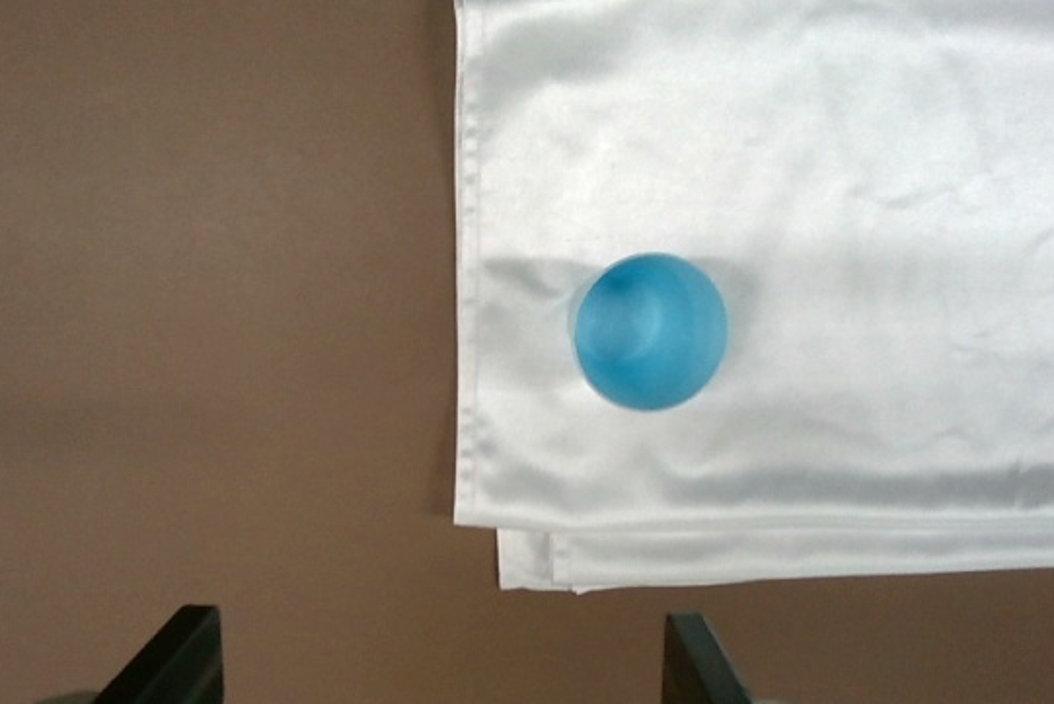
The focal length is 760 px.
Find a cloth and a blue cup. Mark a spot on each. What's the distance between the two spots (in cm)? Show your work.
Cloth: pixel (867, 137), depth ≈ 42.7 cm
Blue cup: pixel (651, 318), depth ≈ 36.5 cm
Difference across the image ≈ 17.4 cm
Depth difference = 42.7 - 36.5 = 6.2 cm
Straight-line distance = √(difference across the image² + depth difference²) = √(17.4² + 6.2²) = 18.5 cm
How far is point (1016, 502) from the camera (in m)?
0.456
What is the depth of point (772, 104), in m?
0.422
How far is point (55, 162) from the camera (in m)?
0.422
